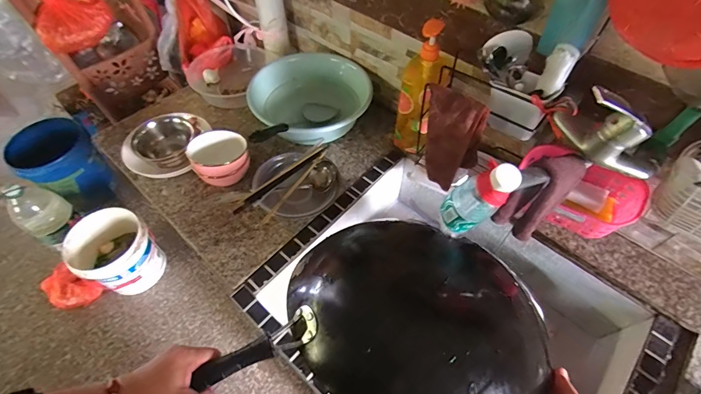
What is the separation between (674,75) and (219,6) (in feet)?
3.85

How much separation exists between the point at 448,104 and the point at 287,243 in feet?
1.35

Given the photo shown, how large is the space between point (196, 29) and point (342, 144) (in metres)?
0.65

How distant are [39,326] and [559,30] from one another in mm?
1863

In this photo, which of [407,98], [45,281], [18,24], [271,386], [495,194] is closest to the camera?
[495,194]

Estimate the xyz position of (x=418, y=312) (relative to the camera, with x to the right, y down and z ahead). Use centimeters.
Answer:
(9.2, 15.5, 48.1)

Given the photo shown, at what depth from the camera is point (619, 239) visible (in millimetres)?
734

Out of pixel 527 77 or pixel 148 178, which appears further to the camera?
pixel 148 178

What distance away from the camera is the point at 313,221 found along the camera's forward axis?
2.539ft

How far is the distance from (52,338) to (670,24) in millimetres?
1892

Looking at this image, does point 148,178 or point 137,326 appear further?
point 137,326

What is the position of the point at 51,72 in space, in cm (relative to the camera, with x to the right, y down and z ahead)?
(-88.7, -37.0, 105.5)

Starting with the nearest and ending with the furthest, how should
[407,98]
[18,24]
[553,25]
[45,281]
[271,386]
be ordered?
[553,25] < [407,98] < [18,24] < [271,386] < [45,281]

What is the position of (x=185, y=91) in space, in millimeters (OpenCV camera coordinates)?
(-478, -306, 1033)

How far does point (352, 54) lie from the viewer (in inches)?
37.25

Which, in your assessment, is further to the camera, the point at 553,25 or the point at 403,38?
the point at 403,38

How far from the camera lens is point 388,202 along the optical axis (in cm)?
97.5

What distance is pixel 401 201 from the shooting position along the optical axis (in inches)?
39.55

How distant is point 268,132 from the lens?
74.1 cm

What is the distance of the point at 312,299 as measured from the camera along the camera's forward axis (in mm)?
547

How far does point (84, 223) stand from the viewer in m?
1.32

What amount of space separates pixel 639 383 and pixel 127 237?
166.2 cm

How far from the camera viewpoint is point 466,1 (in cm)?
62.3
